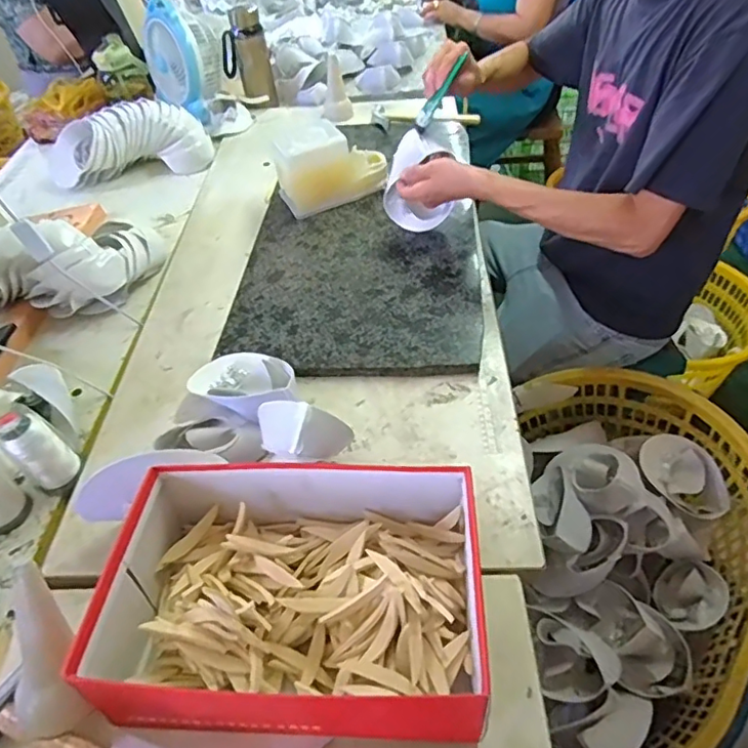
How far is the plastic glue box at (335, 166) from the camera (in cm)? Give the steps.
Edge pixels: (279, 192), (384, 155)
Actual span ≈ 20.0 cm
Apparent span = √((384 − 279)² + (192 − 155)²) = 111 px
Focal length ≈ 580 px
Depth = focal length × actual span ÷ apparent span = 580 × 20.0 ÷ 111 = 104.5 cm
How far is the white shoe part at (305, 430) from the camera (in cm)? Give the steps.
Edge pixels: (260, 430), (352, 430)
Actual span ≈ 9.2 cm
Apparent span = 352 − 260 = 92 px
Depth = focal length × actual span ÷ apparent span = 580 × 9.2 ÷ 92 = 58.0 cm
